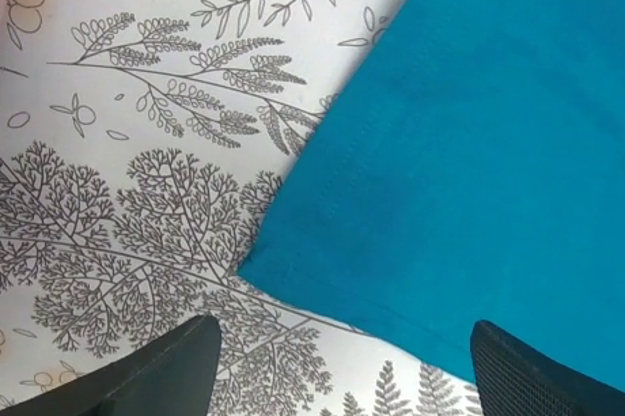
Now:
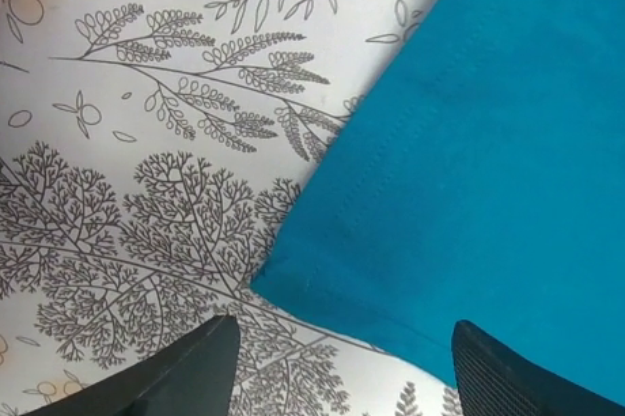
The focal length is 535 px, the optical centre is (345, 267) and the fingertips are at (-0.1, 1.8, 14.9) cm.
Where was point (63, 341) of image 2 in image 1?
[59, 332]
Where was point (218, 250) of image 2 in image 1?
[206, 240]
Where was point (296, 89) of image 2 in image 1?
[276, 88]
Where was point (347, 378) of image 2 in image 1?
[329, 359]
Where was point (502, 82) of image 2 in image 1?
[460, 79]
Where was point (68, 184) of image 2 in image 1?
[64, 180]
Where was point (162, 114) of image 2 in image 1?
[152, 114]
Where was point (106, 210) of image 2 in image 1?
[101, 204]
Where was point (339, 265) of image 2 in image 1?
[319, 251]
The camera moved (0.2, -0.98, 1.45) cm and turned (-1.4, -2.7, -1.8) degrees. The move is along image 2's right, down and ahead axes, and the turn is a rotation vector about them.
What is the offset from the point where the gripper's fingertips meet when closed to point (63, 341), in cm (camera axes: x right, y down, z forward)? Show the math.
Same point in image 1: (59, 332)
Lens distortion: small
With the camera's turn undone = (59, 332) rotated by (1.4, 2.7, 1.8) degrees = (90, 309)
Disparity in y = 309 − 341 = -32 px
Pixels from centre = 309 − 267 = 42 px
Depth = (focal length × move down − pixels from centre × move ahead) ÷ disparity = (535 × (-0.98) − 42 × 1.45) ÷ (-32) = (-524.3 − 60.9) ÷ (-32) = -585.2 ÷ (-32) = 18.3 cm
Right of the camera ≈ -9.8 cm
Down from the camera ≈ 2.6 cm
From the fingertips = (right, down, depth) − fingertips = (-9.8, 2.6, 18.3) − (-0.1, 1.8, 14.9) = (-9.7, 0.8, 3.4) cm
Between the fingers? no
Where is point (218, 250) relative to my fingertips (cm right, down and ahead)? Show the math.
Same point in image 1: (206, 240)
Lens distortion: small
With the camera's turn undone = (206, 240) rotated by (1.4, 2.7, 1.8) degrees = (234, 223)
Disparity in y = 223 − 250 = -27 px
Pixels from centre = 223 − 267 = -44 px
Depth = (focal length × move down − pixels from centre × move ahead) ÷ disparity = (535 × (-0.98) − (-44) × 1.45) ÷ (-27) = (-524.3 − (-63.8)) ÷ (-27) = -460.5 ÷ (-27) = 17.1 cm
Right of the camera = (x − centre x) × depth ÷ focal length = (218 − 345) × 17.1 ÷ 535 = -4.1 cm
Down from the camera = (y − centre y) × depth ÷ focal length = (250 − 267) × 17.1 ÷ 535 = -0.5 cm
From the fingertips = (right, down, depth) − fingertips = (-4.1, -0.5, 17.1) − (-0.1, 1.8, 14.9) = (-4.0, -2.3, 2.2) cm
Between the fingers? no
